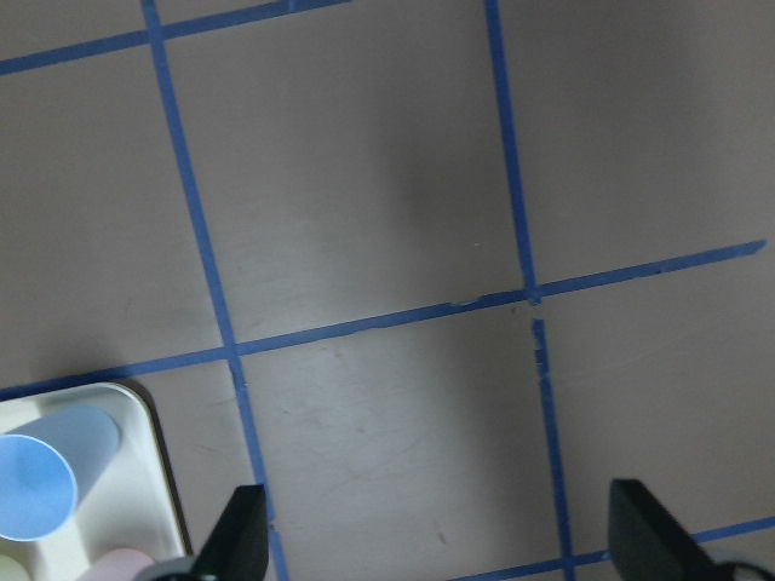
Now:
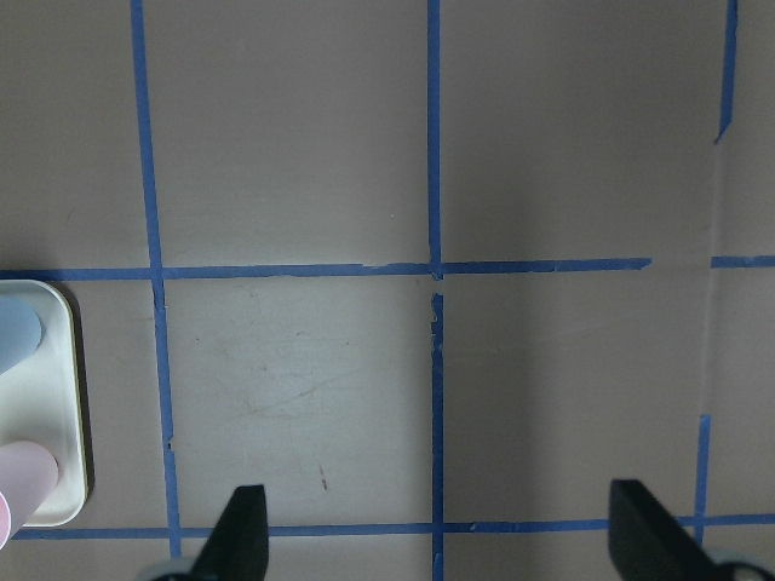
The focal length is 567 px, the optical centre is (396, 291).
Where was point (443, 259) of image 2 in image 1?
[538, 282]
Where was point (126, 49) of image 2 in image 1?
[156, 113]
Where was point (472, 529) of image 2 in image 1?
[605, 557]
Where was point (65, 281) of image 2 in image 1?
[135, 376]
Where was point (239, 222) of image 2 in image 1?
[310, 280]
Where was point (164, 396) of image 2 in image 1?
[259, 477]
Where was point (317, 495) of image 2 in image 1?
[438, 550]
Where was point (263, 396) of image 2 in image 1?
[365, 459]
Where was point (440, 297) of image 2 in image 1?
[540, 322]
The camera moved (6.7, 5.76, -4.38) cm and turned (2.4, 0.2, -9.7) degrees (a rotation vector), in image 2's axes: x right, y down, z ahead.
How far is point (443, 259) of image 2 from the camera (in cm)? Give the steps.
In image 1: (538, 282)
Lens distortion: small
Corrected for the turn = (538, 282) rotated by (-2.4, -0.2, 9.7) degrees = (534, 330)
Shift in x = 534 − 443 = 91 px
Pixels from centre = 534 − 396 = 138 px
Depth = (focal length × move right − pixels from centre × move ahead) / shift = (567 × 6.7 − 138 × (-4.38)) / 91 = (3798.9 − (-604.44)) / 91 = 4403.34 / 91 = 48.4 cm
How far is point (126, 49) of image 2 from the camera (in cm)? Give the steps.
In image 1: (156, 113)
Lens distortion: small
Corrected for the turn = (156, 113) rotated by (-2.4, -0.2, 9.7) degrees = (188, 101)
Shift in x = 188 − 126 = 62 px
Pixels from centre = 188 − 396 = -208 px
Depth = (focal length × move right − pixels from centre × move ahead) / shift = (567 × 6.7 − (-208) × (-4.38)) / 62 = (3798.9 − 911.04) / 62 = 2887.86 / 62 = 46.6 cm
